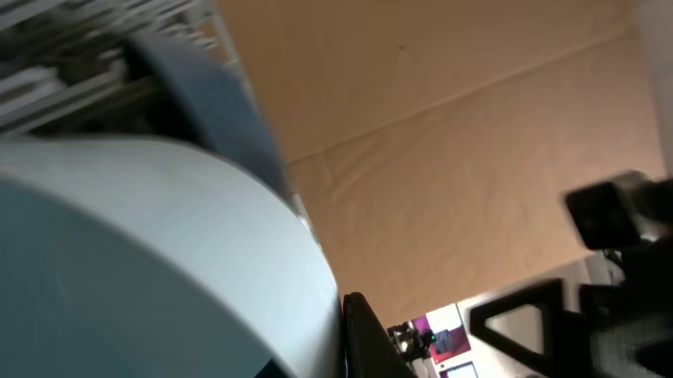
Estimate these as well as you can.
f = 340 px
(1) Is the spot at pixel (652, 249) farther from the camera than the spot at pixel (553, 215), or is it the other way around?
Solution: The spot at pixel (553, 215).
(2) how much further is the spot at pixel (539, 90) than the spot at pixel (280, 331) from the cam
Answer in cm. Roughly is fine.
Solution: ~56 cm.
(3) Please verify whether the lens is less than 30 cm from the spot at pixel (443, 292). Answer yes or no.
Solution: No.
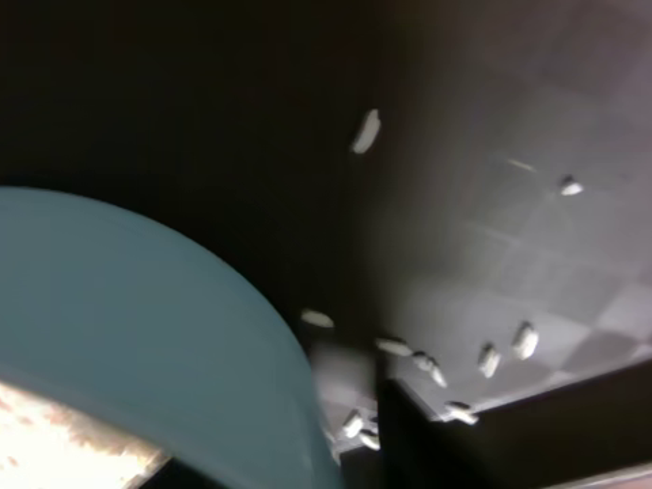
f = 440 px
(4) how much further is the spot at pixel (563, 450) than the spot at pixel (281, 107) from the cam
Answer in cm. Roughly is fine.
Solution: ~3 cm.
(5) Please verify whether the lens is less than 3 cm from the spot at pixel (522, 234). Answer yes or no.
Solution: No.
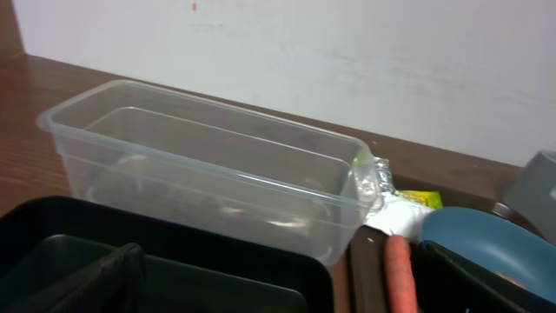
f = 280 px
(6) Please verify whether the lens is less than 130 cm from the spot at pixel (89, 38). Answer yes or no.
Solution: Yes.
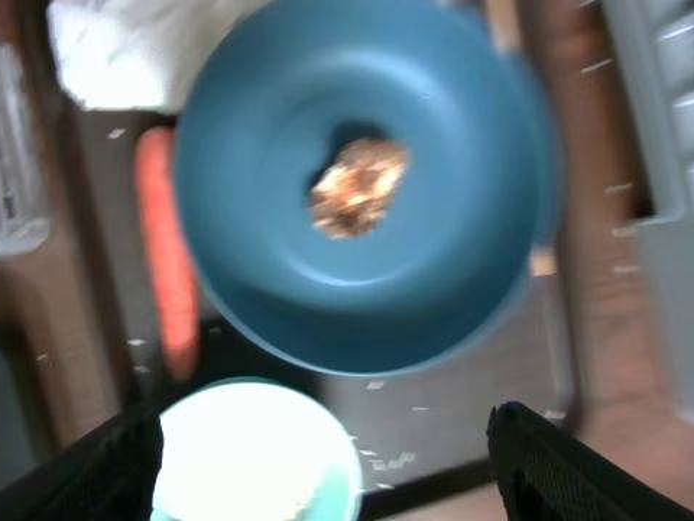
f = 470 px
(7) Please verify whether the lens is less than 13 cm from the spot at pixel (392, 440). Answer yes or no.
Solution: No.
